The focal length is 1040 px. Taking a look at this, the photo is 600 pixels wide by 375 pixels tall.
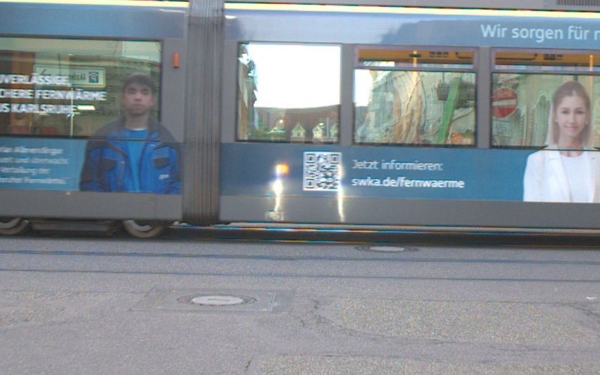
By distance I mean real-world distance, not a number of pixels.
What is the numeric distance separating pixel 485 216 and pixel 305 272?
3139 millimetres

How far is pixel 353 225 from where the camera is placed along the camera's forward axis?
13.5m

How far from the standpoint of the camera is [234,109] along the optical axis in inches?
533

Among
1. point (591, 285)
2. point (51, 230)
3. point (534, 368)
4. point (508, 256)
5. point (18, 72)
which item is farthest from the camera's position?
point (18, 72)

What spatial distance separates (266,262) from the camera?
1215 centimetres

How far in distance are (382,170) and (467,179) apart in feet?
3.62

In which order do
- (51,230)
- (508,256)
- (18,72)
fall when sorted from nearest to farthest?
(508,256), (51,230), (18,72)

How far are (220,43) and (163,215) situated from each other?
225 centimetres

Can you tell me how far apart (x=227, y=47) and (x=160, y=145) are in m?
1.50

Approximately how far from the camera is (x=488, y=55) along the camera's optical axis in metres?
13.3

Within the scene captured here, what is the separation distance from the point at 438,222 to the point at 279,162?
86.8 inches

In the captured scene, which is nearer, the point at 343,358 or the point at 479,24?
the point at 343,358

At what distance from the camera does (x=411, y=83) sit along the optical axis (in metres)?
15.9

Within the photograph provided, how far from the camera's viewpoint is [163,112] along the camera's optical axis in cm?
1342

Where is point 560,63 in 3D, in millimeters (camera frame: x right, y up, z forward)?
(3975, 1808, 15624)

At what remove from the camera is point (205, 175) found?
13.5 metres

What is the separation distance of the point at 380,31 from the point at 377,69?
482 millimetres

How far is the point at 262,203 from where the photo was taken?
1345 centimetres

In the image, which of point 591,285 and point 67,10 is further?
point 67,10

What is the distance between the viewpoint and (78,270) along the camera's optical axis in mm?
11226

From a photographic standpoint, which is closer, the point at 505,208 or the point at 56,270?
the point at 56,270

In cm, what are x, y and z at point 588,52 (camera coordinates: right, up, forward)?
(378, 168, 1336)

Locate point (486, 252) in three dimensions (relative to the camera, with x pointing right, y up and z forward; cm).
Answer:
(239, -80, 1330)
